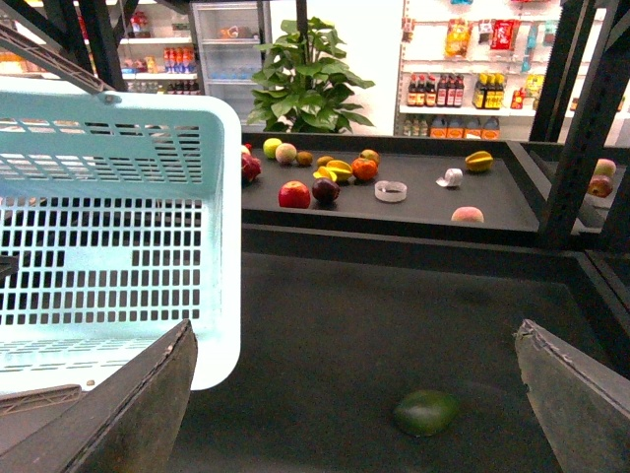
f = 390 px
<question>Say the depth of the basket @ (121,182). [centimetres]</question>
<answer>48.9 centimetres</answer>
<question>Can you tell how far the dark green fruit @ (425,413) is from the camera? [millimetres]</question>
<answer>517 millimetres</answer>
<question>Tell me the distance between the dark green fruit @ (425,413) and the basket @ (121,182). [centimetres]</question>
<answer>49.3 centimetres</answer>
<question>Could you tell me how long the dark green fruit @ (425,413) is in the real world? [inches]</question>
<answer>3.4 inches</answer>
